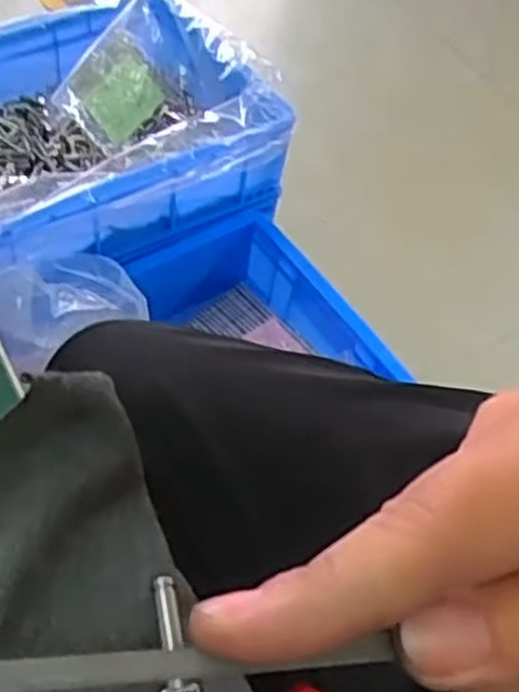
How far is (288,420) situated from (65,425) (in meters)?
0.26

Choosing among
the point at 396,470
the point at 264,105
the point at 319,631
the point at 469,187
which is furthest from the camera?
the point at 469,187

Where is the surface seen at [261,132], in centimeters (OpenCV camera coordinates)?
(0.1, -21.9, 86.3)

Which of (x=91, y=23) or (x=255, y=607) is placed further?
(x=91, y=23)

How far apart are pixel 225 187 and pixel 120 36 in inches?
8.04

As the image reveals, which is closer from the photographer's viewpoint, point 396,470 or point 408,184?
point 396,470

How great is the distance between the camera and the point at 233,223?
922 mm

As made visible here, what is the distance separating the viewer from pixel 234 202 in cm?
92.4

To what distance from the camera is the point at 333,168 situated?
126.2 cm

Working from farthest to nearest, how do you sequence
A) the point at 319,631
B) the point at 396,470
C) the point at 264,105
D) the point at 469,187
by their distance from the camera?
the point at 469,187 → the point at 264,105 → the point at 396,470 → the point at 319,631

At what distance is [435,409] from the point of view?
0.42 metres

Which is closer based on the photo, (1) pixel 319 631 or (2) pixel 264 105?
(1) pixel 319 631

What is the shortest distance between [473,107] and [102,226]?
2.760ft

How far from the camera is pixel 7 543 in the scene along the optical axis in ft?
0.48

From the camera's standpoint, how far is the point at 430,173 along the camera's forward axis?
4.578 ft

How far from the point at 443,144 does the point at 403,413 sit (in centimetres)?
109.5

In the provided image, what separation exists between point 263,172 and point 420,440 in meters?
0.56

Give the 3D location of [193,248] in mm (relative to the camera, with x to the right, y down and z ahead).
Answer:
(-74, -108, 918)

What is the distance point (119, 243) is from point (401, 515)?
752 millimetres

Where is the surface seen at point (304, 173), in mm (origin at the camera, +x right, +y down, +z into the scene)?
(65, -251, 1230)

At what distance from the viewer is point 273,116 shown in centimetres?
87.2

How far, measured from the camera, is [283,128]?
0.89 meters

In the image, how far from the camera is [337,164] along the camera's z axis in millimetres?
1283
